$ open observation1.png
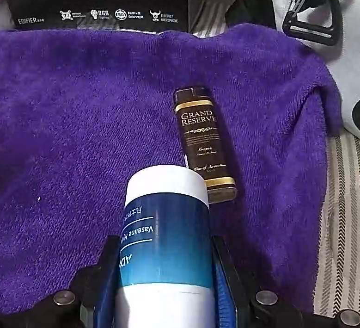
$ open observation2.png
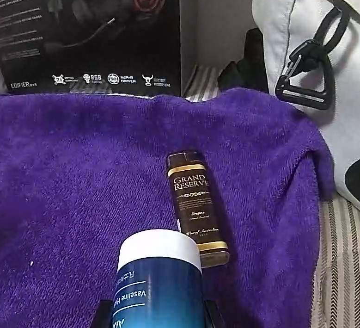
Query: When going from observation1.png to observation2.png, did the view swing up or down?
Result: up
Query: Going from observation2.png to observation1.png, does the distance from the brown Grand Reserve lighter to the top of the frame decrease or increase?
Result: decrease
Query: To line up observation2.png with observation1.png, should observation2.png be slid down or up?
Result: up
